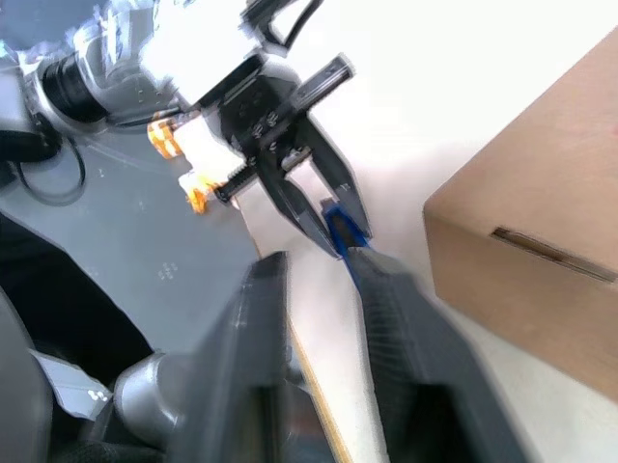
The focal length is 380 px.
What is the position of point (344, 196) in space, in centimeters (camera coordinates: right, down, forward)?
(2.1, -1.6, 20.5)

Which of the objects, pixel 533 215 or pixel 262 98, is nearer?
pixel 533 215

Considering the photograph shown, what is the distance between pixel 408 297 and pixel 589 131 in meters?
0.134

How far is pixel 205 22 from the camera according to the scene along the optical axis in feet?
0.531

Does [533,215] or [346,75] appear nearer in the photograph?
[533,215]

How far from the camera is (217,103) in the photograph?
0.636 ft

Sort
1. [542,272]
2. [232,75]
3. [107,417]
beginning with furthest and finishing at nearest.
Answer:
[107,417]
[232,75]
[542,272]

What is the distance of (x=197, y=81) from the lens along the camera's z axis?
0.169m

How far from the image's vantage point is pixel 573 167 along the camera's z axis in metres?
0.144

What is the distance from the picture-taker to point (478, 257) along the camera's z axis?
0.494 feet

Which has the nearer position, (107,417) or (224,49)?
(224,49)

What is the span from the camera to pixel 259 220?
11.77 inches

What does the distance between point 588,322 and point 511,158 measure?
6.9 centimetres

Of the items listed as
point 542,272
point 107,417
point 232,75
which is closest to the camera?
point 542,272

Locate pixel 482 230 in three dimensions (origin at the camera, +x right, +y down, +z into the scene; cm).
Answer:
(6.6, 0.1, 14.2)

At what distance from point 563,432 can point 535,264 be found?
0.231 ft

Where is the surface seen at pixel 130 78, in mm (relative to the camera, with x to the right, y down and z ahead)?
(-125, -107, 275)

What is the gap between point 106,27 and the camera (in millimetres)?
264

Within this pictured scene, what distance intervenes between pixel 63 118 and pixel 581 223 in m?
0.339

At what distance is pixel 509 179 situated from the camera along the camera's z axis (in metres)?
0.151

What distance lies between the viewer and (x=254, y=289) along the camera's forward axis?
0.074 metres

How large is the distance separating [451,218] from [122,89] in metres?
0.253
